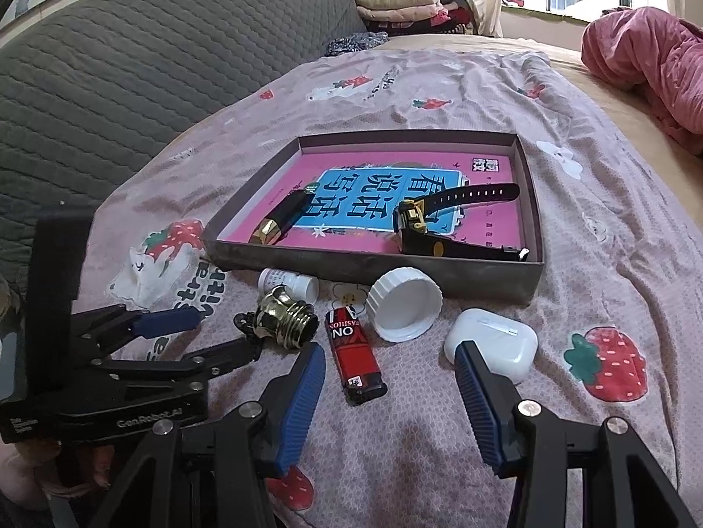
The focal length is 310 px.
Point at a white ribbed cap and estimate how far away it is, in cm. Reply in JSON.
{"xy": [405, 301], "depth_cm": 20.0}
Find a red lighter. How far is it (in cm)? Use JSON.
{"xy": [360, 372], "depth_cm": 17.9}
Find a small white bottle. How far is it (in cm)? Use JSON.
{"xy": [303, 288], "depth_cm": 23.0}
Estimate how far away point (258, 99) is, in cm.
67.6
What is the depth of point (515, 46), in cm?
107.8
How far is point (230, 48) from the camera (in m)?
0.711
